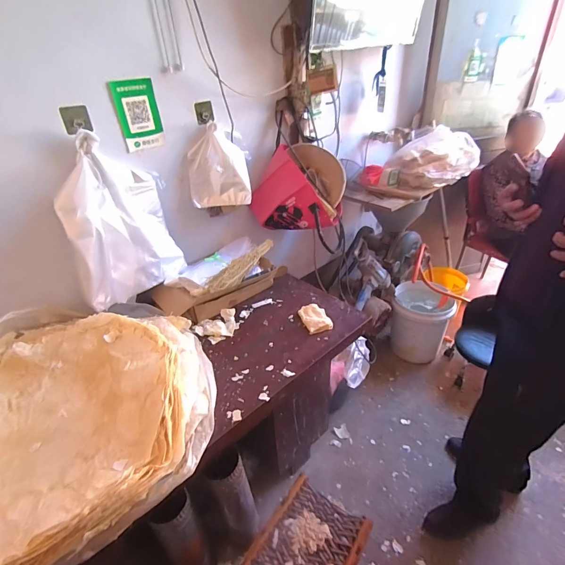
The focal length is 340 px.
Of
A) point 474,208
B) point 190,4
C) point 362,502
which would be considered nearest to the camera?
point 190,4

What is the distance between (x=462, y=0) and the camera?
156.0 centimetres

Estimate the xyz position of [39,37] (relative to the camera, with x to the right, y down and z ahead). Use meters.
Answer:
(-0.580, -0.586, 0.805)

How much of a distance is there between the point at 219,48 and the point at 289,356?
0.942 meters

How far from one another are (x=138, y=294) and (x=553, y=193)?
114.6 centimetres

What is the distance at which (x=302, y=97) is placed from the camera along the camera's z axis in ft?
4.160

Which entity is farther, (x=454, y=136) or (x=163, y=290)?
(x=454, y=136)

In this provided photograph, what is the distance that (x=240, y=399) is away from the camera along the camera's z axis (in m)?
0.828

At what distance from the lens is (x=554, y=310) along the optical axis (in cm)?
76.9

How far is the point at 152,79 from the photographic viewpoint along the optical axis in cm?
94.3

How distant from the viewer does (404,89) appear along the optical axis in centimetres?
177.4

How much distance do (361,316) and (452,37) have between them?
1.535 m

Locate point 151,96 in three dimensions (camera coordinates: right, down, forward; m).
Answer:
(-0.375, -0.531, 0.960)

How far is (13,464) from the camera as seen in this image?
640 millimetres

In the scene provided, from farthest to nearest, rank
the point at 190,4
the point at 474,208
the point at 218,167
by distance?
the point at 474,208, the point at 218,167, the point at 190,4

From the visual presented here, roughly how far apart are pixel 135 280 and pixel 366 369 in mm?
1113

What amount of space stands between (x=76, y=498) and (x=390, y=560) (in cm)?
110.0

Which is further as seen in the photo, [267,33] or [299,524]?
[267,33]

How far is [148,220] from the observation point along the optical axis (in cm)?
103.2

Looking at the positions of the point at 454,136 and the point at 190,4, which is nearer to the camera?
the point at 190,4

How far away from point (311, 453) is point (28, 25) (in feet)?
5.457

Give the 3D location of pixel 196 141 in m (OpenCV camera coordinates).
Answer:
(-0.279, -0.456, 1.090)

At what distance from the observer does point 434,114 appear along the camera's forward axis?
1.823 meters
